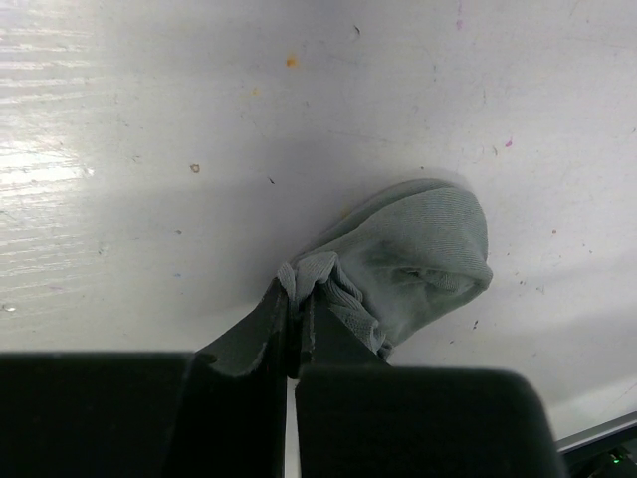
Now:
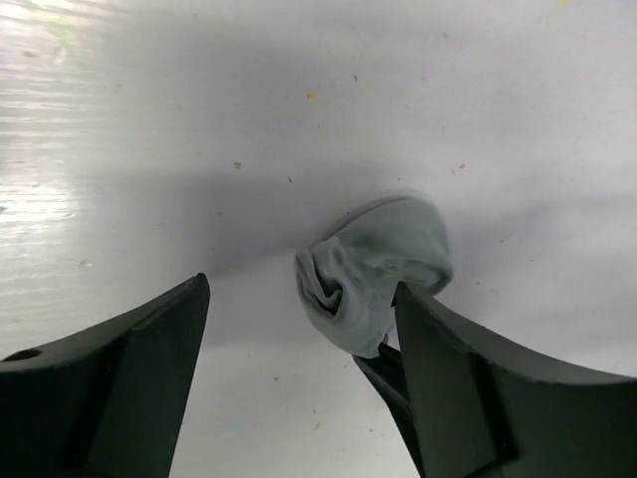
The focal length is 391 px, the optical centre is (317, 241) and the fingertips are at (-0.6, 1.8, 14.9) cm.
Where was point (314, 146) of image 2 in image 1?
[301, 134]
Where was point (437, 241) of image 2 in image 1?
[472, 243]
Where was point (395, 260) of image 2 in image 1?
[414, 268]
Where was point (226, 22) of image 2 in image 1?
out of view
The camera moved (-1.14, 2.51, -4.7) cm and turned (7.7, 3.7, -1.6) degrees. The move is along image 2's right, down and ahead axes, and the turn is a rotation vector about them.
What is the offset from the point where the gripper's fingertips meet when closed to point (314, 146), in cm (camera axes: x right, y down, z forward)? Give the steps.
Same point in image 1: (301, 134)
Lens distortion: small
With the camera's turn undone = (301, 134) rotated by (-7.7, -3.7, 1.6) degrees = (279, 188)
Shift in y = 188 - 146 = 42 px
Pixels from centre = 188 - 241 = -53 px
Depth = (focal length * move down - pixels from centre * move ahead) / shift = (391 * 2.51 - (-53) * (-4.7)) / 42 = (981.41 - 249.1) / 42 = 732.31 / 42 = 17.4 cm
Right of the camera = (x - centre x) * depth / focal length = (314 - 317) * 17.4 / 391 = -0.1 cm
Down from the camera = (y - centre y) * depth / focal length = (146 - 241) * 17.4 / 391 = -4.2 cm
Offset = (right, down, depth) - fingertips = (-0.1, -4.2, 17.4) - (-0.6, 1.8, 14.9) = (0.5, -6.0, 2.5) cm
Is that point where the fingertips would close? no
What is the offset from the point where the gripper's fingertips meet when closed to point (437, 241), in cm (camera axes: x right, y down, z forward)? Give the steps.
Same point in image 1: (472, 243)
Lens distortion: small
With the camera's turn undone = (472, 243) rotated by (-7.7, -3.7, 1.6) degrees = (444, 299)
Shift in y = 299 - 241 = 58 px
Pixels from centre = 299 - 241 = 58 px
Depth = (focal length * move down - pixels from centre * move ahead) / shift = (391 * 2.51 - 58 * (-4.7)) / 58 = (981.41 - (-272.6)) / 58 = 1254.01 / 58 = 21.6 cm
Right of the camera = (x - centre x) * depth / focal length = (437 - 317) * 21.6 / 391 = 6.6 cm
Down from the camera = (y - centre y) * depth / focal length = (241 - 241) * 21.6 / 391 = 0.0 cm
Offset = (right, down, depth) - fingertips = (6.6, 0.0, 21.6) - (-0.6, 1.8, 14.9) = (7.2, -1.8, 6.7) cm
Is that point where the fingertips would close? no
